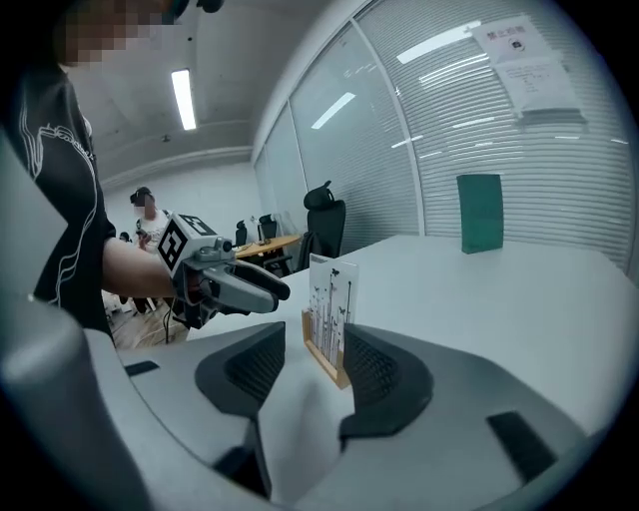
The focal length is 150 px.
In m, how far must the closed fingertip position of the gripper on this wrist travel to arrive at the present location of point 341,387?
0.111

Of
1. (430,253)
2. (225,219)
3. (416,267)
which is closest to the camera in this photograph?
(416,267)

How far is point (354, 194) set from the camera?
40.58 inches

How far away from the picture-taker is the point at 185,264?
145 mm

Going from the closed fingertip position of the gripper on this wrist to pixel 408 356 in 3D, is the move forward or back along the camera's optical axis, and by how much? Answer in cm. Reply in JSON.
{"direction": "back", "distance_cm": 5.4}

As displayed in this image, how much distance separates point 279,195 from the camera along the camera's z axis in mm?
2264

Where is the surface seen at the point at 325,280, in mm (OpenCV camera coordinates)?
(8, 32, 166)

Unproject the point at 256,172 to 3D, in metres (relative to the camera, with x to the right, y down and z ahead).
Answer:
(-1.460, -1.892, 3.143)

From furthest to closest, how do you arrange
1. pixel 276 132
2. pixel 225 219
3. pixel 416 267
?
1. pixel 225 219
2. pixel 276 132
3. pixel 416 267

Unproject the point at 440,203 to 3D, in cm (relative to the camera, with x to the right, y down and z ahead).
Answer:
(57.9, -23.5, 57.9)

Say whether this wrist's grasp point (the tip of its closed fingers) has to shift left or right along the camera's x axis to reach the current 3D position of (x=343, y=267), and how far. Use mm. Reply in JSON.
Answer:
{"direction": "right", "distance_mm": 31}

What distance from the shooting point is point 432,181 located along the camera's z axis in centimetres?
57.8

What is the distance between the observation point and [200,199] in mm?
2835

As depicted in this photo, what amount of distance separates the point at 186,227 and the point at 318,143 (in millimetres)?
1389

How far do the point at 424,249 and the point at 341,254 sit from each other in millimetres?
876

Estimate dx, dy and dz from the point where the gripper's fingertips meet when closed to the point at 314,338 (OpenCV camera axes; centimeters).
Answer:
(0.1, 7.2, 9.4)

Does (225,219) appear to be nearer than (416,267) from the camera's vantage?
No

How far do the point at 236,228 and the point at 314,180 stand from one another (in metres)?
2.707

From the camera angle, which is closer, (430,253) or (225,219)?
(430,253)

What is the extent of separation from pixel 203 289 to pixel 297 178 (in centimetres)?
175.1

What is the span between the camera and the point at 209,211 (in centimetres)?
297.3

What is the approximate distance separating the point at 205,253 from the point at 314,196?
98.5 cm

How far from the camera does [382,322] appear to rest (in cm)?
23.5

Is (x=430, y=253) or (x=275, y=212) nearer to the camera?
(x=430, y=253)

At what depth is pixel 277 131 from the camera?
172.9 cm

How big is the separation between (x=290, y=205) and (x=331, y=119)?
4.075 feet

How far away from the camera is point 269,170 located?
2.361m
